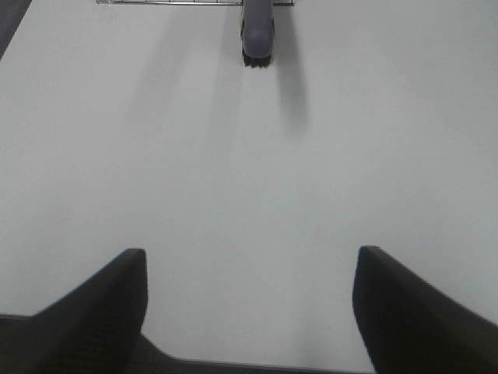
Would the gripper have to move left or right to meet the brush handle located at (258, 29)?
Right.
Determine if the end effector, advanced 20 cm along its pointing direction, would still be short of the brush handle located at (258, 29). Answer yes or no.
Yes.
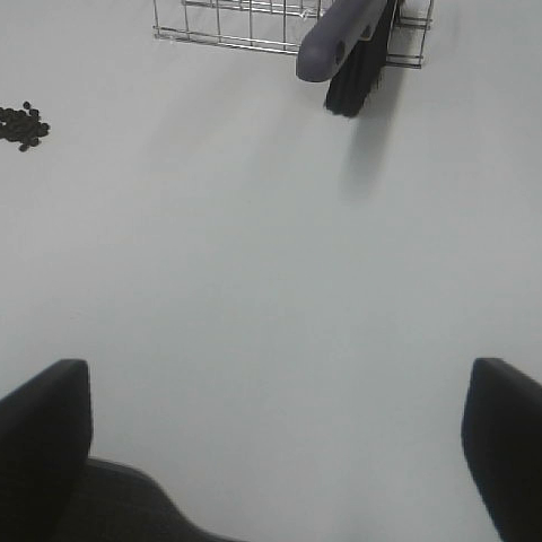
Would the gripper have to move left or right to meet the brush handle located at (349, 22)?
Right.
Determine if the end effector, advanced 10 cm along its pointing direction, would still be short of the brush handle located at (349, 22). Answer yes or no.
Yes.
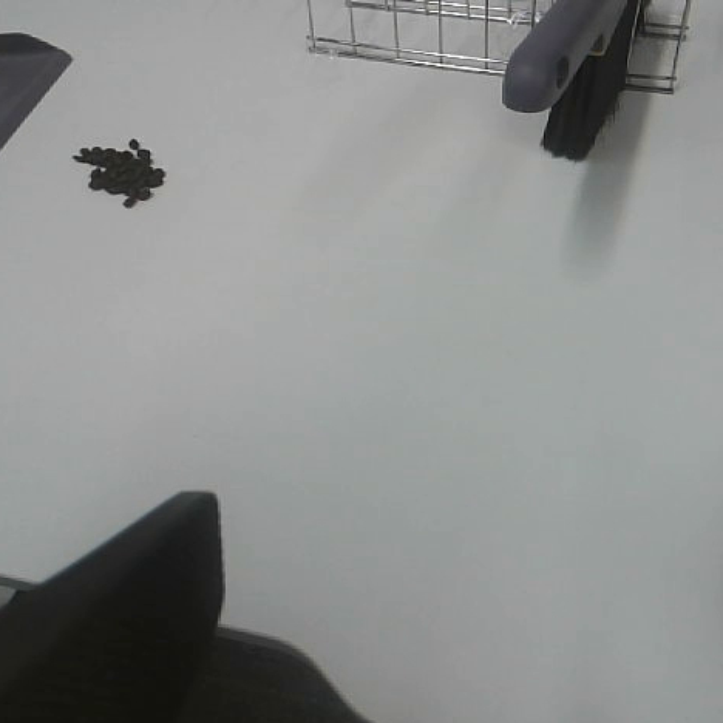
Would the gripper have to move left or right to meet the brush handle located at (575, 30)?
Right.
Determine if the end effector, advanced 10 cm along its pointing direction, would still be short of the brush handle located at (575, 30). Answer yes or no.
Yes.
